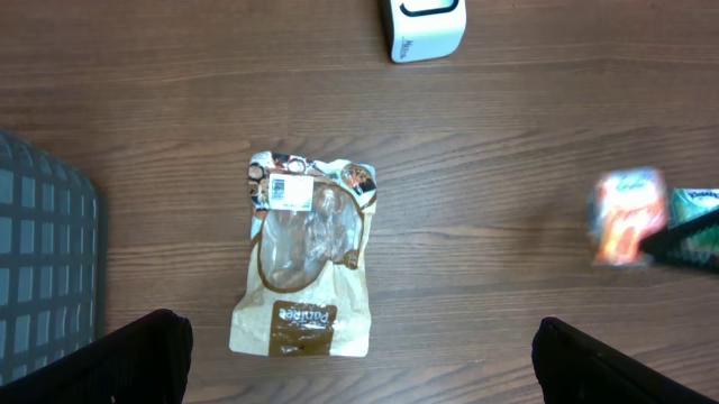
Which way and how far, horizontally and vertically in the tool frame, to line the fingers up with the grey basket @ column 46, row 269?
Left by 10.5 in, down by 4.4 in
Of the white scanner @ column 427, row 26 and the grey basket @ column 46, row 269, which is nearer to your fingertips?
The grey basket
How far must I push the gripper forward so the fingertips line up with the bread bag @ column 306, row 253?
Around 11.1 in
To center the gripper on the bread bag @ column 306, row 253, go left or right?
Left
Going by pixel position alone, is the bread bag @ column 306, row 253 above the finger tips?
Yes
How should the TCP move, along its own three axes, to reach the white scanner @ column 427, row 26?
Right by 3.0 in, up by 2.8 in, forward by 15.7 in
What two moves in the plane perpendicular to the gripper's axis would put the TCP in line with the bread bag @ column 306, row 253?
Left by 2.6 in, down by 6.5 in
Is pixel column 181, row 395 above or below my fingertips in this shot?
Below
